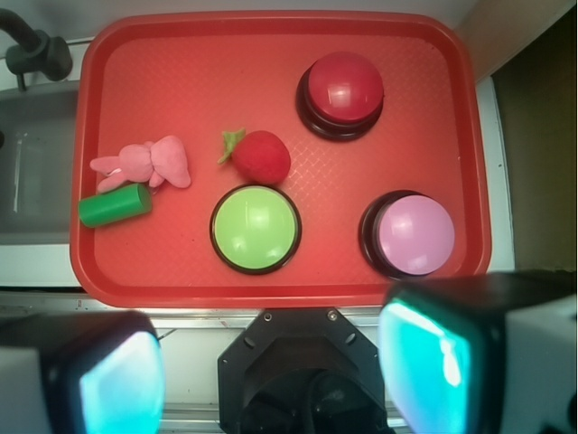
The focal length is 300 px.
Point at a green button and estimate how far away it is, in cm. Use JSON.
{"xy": [255, 227], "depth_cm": 26.2}
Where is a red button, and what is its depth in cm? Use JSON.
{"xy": [345, 88], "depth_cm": 26.7}
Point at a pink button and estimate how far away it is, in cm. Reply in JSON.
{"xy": [414, 234], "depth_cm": 26.0}
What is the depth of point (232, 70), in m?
0.306
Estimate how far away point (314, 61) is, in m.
0.309
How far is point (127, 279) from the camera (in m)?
0.288
